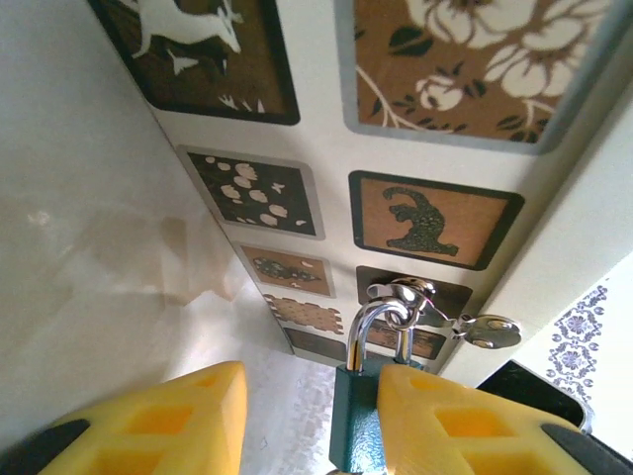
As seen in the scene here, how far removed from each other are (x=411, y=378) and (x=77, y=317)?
0.07 meters

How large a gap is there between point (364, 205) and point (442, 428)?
0.137 feet

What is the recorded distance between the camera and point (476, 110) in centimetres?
5.2

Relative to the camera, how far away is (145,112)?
0.232 feet

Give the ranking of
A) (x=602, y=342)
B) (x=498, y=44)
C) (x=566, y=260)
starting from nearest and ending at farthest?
1. (x=498, y=44)
2. (x=566, y=260)
3. (x=602, y=342)

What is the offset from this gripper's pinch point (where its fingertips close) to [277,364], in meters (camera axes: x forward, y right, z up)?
(0.090, -0.016, -0.024)

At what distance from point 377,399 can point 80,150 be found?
84 mm

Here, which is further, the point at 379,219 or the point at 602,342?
the point at 602,342

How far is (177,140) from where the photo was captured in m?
0.08

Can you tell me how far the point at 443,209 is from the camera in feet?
0.23

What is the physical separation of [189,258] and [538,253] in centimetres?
7.4

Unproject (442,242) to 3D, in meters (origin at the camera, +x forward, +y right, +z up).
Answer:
(0.078, 0.027, 0.000)

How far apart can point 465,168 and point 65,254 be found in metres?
0.06

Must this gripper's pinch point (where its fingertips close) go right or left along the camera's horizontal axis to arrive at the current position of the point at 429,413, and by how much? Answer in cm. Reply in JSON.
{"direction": "right", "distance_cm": 2.0}

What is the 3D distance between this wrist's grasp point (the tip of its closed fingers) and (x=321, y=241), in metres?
0.03

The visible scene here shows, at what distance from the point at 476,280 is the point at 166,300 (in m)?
0.07

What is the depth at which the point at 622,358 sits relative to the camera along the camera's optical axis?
0.63m

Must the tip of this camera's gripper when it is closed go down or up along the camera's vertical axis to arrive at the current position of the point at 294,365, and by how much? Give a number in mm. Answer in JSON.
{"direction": "down", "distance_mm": 35}

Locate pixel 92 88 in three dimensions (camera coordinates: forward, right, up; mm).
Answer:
(59, -33, 23)

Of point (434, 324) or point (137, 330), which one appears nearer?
point (137, 330)

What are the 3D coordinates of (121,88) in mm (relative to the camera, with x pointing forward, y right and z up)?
(64, -31, 25)

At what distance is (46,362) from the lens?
0.199 feet

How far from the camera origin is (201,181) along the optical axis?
88 millimetres

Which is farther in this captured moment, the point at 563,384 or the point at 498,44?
the point at 563,384

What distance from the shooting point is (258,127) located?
68 mm

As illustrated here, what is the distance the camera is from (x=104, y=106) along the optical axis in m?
0.06

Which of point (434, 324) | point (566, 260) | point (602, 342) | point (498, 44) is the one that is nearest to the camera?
point (498, 44)
